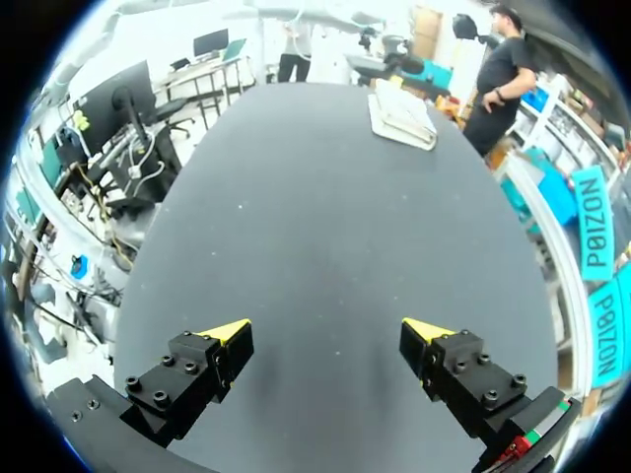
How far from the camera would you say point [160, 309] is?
173 mm
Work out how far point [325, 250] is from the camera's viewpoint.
233 mm
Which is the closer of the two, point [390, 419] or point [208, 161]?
point [390, 419]
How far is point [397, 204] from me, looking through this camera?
282 mm
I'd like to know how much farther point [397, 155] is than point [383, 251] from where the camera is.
115 mm
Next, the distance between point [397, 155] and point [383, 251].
223 mm
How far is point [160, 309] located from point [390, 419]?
269 mm
